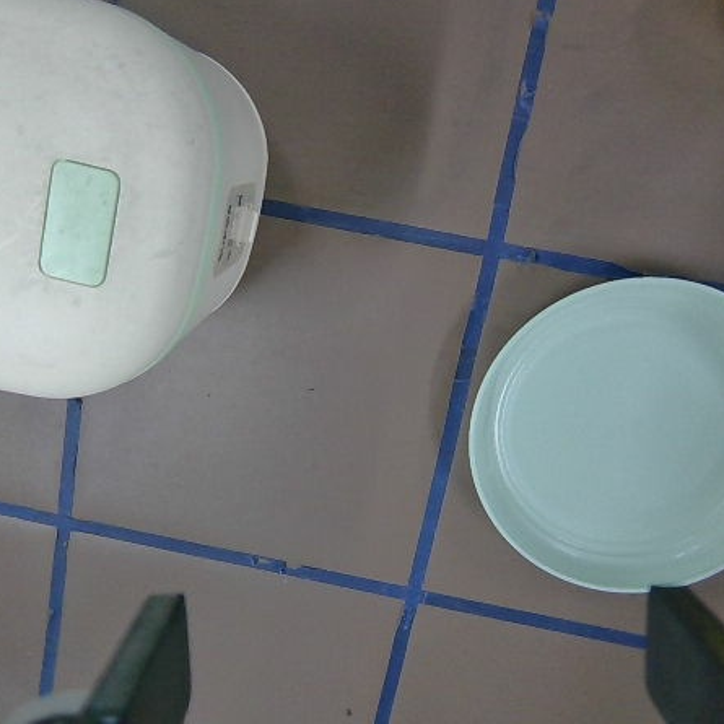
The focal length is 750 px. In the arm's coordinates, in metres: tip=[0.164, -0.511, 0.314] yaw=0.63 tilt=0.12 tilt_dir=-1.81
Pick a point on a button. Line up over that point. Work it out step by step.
Button: at (83, 191)
Where the gripper would land: (423, 339)
Offset right in the image ≈ -0.124 m
Offset up in the image ≈ 0.092 m
Image right, in the arm's axes = (cos(yaw), sin(yaw)) = (cos(0.63), sin(0.63)) = (0.808, 0.589)
Image up, in the arm's axes = (-sin(yaw), cos(yaw)) = (-0.589, 0.808)
Move = offset right × image right + offset up × image up = -0.124 × (0.808, 0.589) + 0.092 × (-0.589, 0.808) = (-0.154, 0.001) m
Goal = tip + move = (0.164, -0.511) + (-0.154, 0.001) = (0.010, -0.510) m
Distance to move = √((-0.154)² + 0.001²) = 0.154 m
Lined up already (within 0.02 m)? 0.154 ≥ 0.02, so no
